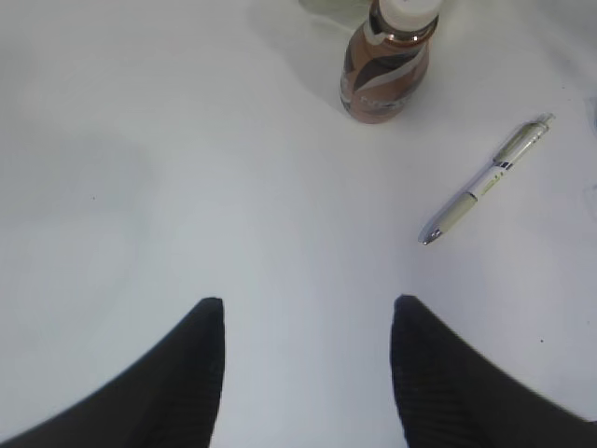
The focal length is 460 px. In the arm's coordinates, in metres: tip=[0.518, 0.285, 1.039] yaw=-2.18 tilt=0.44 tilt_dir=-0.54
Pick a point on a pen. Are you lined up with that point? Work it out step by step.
Pen: at (532, 131)
Where the gripper would land: (312, 270)
Error right in the image ≈ 0.176 m
Error up in the image ≈ 0.116 m
Image right, in the arm's axes = (cos(yaw), sin(yaw)) = (cos(-2.18), sin(-2.18)) = (-0.572, -0.820)
Image up, in the arm's axes = (-sin(yaw), cos(yaw)) = (0.820, -0.572)
Move = error right × image right + error up × image up = 0.176 × (-0.572, -0.820) + 0.116 × (0.820, -0.572) = (-0.006, -0.211) m
Goal = tip + move = (0.518, 0.285) + (-0.006, -0.211) = (0.512, 0.074) m
Distance to move = √((-0.006)² + (-0.211)²) = 0.211 m
Lined up (within 0.02 m)? 0.211 ≥ 0.02, so no
